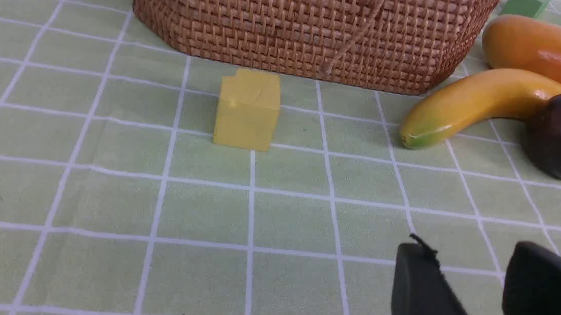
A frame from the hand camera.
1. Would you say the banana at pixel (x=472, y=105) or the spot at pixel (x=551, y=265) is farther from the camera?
banana at pixel (x=472, y=105)
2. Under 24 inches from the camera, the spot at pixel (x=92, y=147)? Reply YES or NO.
YES
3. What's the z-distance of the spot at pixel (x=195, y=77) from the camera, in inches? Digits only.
12.6
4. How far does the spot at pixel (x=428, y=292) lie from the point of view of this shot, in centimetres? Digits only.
9.1
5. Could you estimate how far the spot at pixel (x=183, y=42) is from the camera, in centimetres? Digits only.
32.4
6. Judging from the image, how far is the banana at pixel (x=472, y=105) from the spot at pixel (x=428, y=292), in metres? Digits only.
0.261
